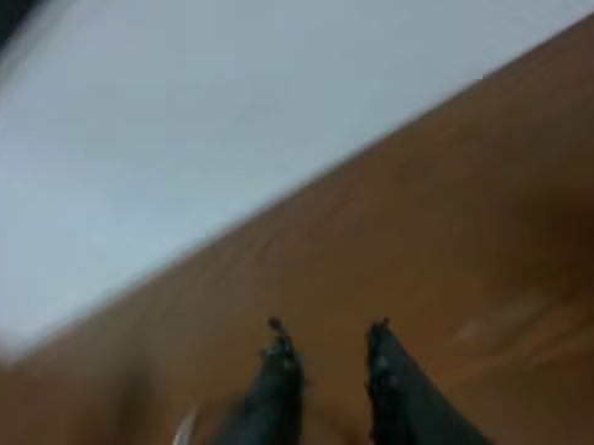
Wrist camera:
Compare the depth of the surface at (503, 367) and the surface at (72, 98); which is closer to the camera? surface at (503, 367)
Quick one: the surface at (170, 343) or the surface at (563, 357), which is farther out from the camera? surface at (170, 343)
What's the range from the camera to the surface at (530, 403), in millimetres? 291
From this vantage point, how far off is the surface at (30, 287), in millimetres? 749
